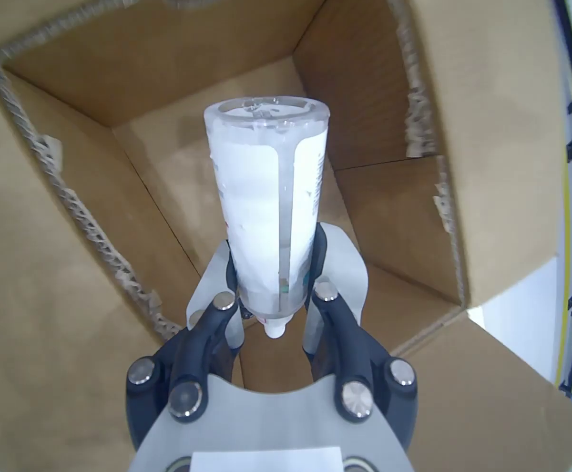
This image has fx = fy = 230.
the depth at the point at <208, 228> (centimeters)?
~27.5 centimeters
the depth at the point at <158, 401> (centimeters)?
~6.4 centimeters
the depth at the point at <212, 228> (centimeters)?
~27.7 centimeters
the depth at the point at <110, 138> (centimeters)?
~21.0 centimeters
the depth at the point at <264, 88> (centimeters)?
~25.6 centimeters
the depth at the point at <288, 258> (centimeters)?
~9.3 centimeters
